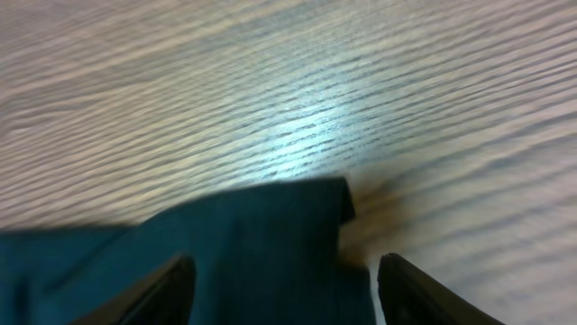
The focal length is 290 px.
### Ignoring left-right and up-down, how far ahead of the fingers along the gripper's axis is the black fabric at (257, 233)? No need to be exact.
~4 centimeters

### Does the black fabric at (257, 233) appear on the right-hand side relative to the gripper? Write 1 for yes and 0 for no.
0

